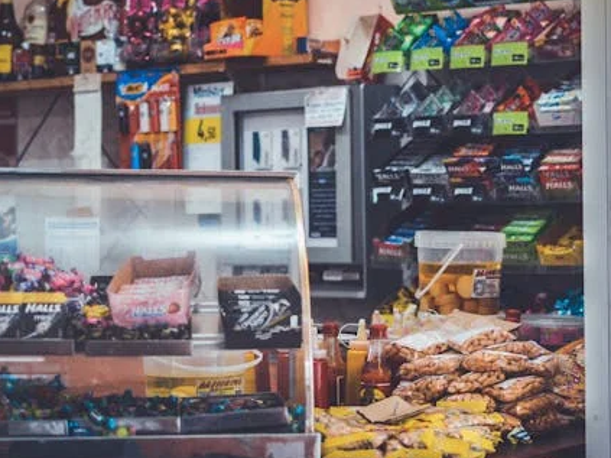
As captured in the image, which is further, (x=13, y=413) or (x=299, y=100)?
(x=299, y=100)

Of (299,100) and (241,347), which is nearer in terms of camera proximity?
(241,347)

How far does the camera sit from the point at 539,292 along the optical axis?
473 centimetres

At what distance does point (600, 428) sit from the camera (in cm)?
260

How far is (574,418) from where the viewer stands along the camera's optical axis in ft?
9.93

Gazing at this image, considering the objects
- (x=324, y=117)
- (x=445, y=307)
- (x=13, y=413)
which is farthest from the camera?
(x=324, y=117)

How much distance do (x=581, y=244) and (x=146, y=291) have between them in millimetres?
2164

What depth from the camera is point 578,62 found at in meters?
4.50

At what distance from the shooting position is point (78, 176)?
2.61m

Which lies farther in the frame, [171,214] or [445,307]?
[445,307]

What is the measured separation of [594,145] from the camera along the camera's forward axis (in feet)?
8.55

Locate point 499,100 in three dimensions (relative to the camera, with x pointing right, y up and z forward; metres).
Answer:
(0.69, 0.46, 4.54)

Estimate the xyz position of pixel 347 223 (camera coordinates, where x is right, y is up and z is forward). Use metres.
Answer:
(0.16, 0.02, 4.87)

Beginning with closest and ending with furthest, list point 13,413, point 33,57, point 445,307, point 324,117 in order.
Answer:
point 13,413 < point 445,307 < point 324,117 < point 33,57

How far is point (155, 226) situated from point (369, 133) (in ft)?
7.52

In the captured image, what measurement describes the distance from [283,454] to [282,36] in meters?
2.98

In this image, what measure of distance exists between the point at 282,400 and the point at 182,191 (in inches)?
18.6

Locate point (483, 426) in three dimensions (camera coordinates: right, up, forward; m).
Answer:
(0.38, -0.42, 2.73)

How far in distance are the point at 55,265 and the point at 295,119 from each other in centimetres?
253

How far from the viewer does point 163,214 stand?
2.65 metres

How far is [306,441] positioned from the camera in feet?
8.24

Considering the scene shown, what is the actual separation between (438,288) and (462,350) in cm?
70

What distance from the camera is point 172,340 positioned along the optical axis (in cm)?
250
